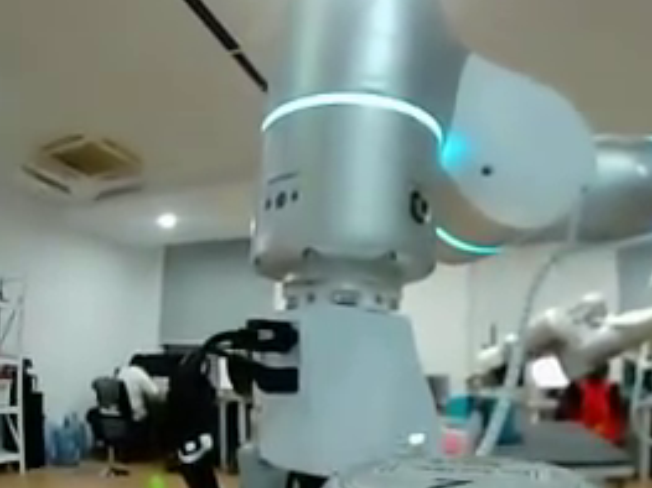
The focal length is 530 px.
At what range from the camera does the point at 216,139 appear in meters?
3.755

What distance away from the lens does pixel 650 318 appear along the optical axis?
1.209 meters

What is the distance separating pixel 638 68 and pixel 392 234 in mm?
2896

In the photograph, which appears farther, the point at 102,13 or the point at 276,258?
the point at 102,13

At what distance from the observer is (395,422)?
9.51 inches

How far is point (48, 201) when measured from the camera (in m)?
4.788

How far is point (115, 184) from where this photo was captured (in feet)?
14.804

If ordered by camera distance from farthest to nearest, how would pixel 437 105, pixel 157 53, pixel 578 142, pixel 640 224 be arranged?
pixel 157 53 > pixel 640 224 > pixel 578 142 > pixel 437 105

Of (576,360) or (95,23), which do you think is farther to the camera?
(95,23)

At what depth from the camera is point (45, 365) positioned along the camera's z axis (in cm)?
451.8

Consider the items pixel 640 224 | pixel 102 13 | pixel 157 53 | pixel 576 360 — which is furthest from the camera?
pixel 157 53

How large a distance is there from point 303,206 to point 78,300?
537.7 centimetres

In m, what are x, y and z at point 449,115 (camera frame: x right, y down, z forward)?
(0.068, -0.075, 0.290)

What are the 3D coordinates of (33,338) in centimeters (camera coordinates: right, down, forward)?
(-287.7, 74.1, 445.7)

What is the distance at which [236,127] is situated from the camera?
3.594m

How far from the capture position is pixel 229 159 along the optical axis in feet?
13.411

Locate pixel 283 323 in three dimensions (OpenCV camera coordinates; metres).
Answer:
(-0.020, 0.037, 0.246)

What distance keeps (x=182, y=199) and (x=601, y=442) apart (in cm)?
404.7

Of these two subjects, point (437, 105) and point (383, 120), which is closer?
point (383, 120)

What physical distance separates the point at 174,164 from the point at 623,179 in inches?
161.58

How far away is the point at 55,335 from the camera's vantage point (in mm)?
4668

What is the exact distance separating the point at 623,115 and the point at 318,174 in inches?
131.33

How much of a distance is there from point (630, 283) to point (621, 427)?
130.5cm
